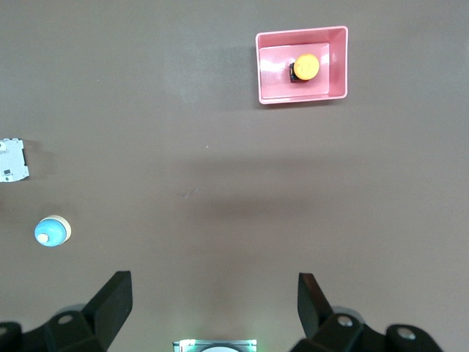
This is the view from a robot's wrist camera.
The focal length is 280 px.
- the yellow button left or right of hand: right
- forward fingertip travel left to the yellow button: 30 cm
